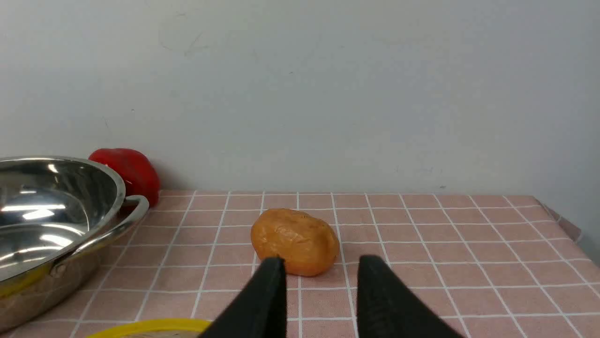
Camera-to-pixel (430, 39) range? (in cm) ~52.3cm
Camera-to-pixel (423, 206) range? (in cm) ~56.7cm
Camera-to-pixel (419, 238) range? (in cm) ~49.9cm
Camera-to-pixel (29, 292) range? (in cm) ~34.7cm
